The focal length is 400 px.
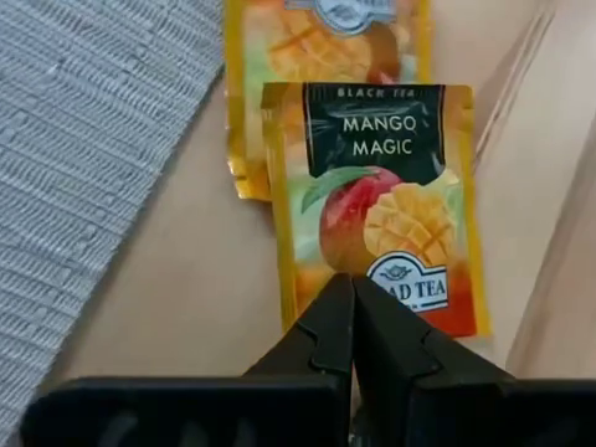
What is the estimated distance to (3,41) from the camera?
0.084 metres

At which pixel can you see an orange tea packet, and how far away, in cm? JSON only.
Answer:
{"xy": [381, 212], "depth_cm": 9.5}

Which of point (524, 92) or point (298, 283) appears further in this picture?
point (524, 92)

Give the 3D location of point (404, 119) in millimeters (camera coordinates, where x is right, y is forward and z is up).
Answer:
(26, 98, 25)

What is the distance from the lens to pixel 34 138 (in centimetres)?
8.4

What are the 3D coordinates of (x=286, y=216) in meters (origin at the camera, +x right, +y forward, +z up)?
(-0.003, 0.091, 0.002)

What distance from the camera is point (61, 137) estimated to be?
8.6 centimetres

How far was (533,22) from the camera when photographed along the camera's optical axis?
0.130 m

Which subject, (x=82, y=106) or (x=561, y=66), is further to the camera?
(x=561, y=66)

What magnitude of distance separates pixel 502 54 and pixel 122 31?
0.107 metres

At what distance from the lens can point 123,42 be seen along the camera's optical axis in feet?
0.298

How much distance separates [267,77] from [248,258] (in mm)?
42

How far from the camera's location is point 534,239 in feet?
0.393

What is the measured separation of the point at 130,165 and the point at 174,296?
30 millimetres

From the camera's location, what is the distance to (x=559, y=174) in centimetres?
12.6

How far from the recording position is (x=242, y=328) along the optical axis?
0.308 feet

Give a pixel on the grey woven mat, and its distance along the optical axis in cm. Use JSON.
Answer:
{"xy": [31, 186], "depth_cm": 8.4}

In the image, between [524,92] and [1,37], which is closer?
[1,37]

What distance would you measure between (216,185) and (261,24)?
4.0cm
